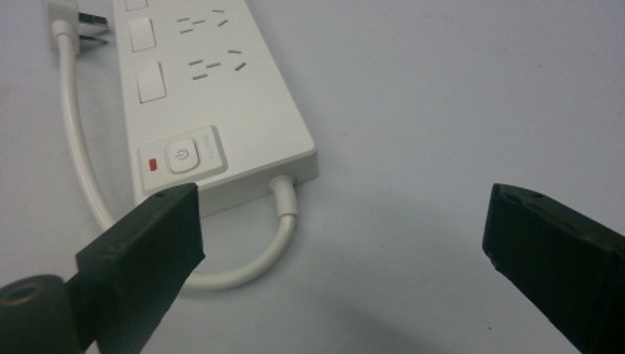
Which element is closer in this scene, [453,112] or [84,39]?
[453,112]

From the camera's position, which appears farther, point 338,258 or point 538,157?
point 538,157

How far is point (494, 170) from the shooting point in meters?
0.17

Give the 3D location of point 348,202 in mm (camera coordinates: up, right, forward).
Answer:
(-14, 19, 166)

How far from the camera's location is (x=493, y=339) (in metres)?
0.13

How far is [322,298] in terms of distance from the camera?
0.14m

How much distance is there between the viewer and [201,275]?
141 mm

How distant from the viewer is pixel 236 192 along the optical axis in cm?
15.6

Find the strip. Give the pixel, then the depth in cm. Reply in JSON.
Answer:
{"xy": [214, 95], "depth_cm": 17.2}

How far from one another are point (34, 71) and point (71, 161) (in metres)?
0.09

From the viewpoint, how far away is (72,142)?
0.15 metres

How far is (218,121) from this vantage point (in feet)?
0.53

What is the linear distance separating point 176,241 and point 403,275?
0.349 feet

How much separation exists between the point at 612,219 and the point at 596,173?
2.7 centimetres

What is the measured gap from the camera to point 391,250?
153 mm

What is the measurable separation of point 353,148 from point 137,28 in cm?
15.5

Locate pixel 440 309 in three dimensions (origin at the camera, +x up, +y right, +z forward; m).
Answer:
(-0.058, 0.056, 0.140)

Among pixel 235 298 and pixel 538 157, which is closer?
pixel 235 298
